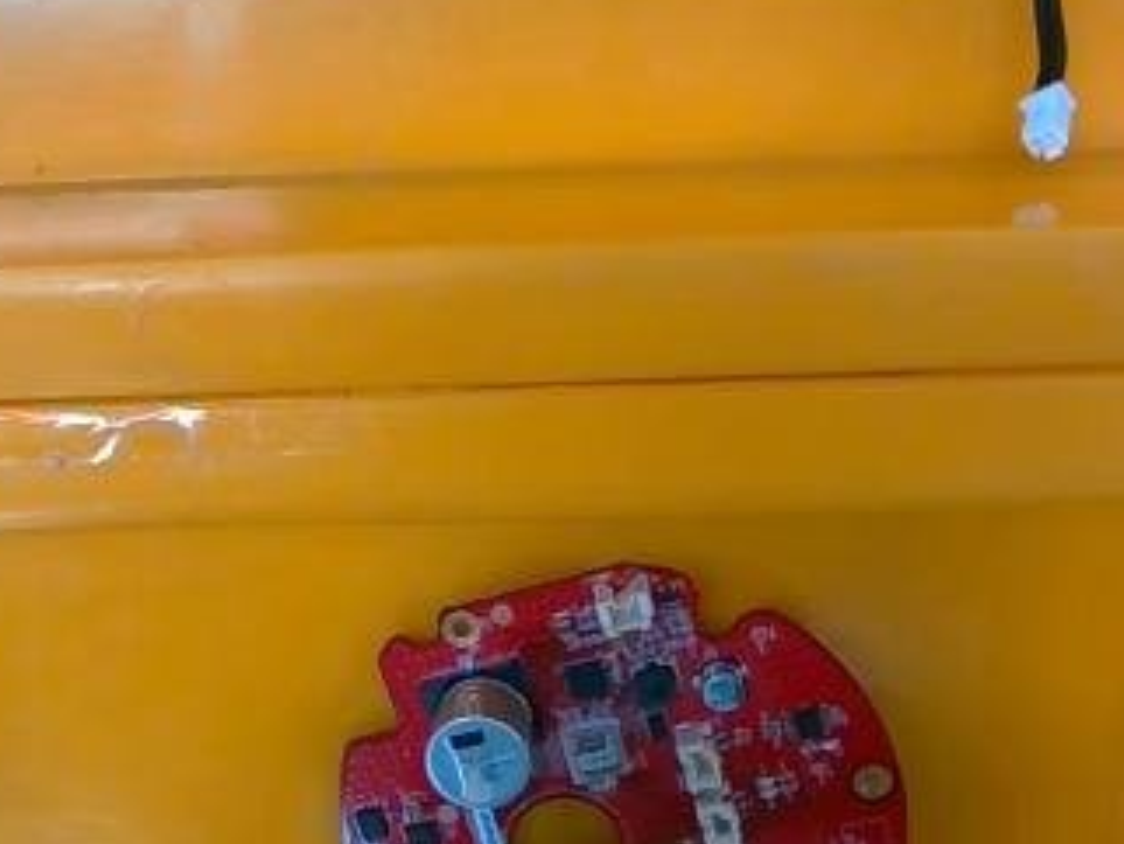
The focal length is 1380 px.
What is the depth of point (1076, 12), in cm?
19.6
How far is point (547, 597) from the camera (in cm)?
21.5
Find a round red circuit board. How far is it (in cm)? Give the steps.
Pixel: (747, 803)
Opposite edges: (344, 817), (905, 817)
Size in the image = 905 - 344 = 561 px
True size: about 9.1 cm
Distance from the camera = focal length * true size / size in the image = 1380 * 9.1 / 561 = 22.4 cm
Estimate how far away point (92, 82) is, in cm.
20.1
